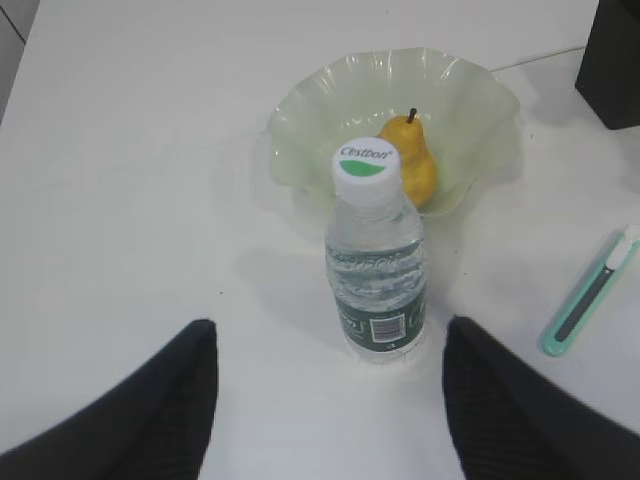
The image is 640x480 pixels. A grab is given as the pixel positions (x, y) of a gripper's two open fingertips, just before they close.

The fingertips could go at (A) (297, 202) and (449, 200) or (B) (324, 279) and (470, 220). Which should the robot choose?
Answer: A

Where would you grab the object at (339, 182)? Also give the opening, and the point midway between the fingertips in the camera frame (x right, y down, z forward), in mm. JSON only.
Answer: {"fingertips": [[321, 215], [422, 207]], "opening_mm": 50, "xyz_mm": [25, -6, 245]}

